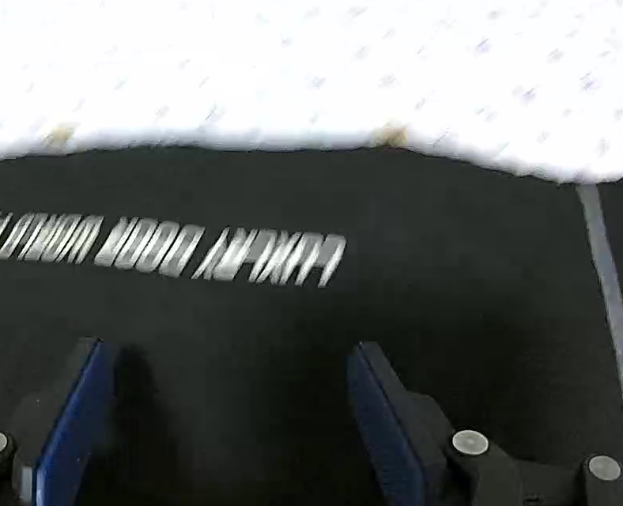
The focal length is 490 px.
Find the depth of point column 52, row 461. ~6.8 centimeters
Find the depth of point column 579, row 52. ~30.3 centimeters
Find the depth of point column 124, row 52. ~33.4 centimeters
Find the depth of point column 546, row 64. ~29.9 centimeters
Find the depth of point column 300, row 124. ~29.0 centimeters
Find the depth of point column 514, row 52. ~30.6 centimeters
